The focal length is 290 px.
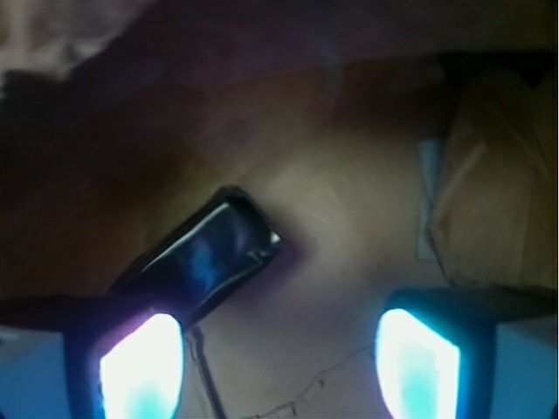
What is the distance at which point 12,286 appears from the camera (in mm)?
88

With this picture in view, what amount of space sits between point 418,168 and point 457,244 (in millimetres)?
31

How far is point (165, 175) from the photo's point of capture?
0.103m

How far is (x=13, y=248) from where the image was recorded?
0.082 metres

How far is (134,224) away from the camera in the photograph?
0.107 meters

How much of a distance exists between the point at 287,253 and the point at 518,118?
0.319 ft

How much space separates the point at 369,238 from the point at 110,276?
3.99 inches

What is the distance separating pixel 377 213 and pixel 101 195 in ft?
0.319

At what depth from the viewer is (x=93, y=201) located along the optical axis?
0.092 meters

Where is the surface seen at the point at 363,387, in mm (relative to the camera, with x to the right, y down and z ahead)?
(35, 62, 100)

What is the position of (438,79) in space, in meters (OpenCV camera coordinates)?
(0.066, -0.052, 0.106)

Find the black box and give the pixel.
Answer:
[205,253]

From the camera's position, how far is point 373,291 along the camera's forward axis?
104mm

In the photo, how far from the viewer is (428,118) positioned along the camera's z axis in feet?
0.353

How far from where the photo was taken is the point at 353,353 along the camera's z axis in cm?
10.2
